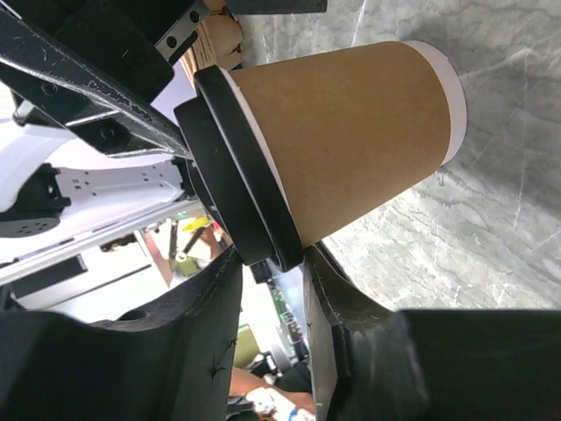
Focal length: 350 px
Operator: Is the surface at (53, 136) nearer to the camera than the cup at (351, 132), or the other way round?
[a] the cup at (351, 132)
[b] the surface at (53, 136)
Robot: a
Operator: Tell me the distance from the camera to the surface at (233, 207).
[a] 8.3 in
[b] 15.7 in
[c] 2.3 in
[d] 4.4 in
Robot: d
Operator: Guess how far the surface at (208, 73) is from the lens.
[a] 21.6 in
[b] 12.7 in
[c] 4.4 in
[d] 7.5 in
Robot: c
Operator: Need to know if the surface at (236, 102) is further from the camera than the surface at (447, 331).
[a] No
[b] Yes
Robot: b
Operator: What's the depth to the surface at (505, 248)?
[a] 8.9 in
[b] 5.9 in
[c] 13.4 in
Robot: b
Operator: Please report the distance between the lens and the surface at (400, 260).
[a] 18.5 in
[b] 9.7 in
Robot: b
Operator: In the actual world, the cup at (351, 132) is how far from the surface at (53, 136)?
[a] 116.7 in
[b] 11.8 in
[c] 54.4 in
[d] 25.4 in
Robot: b
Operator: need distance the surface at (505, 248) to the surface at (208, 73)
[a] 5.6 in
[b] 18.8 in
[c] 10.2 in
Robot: a
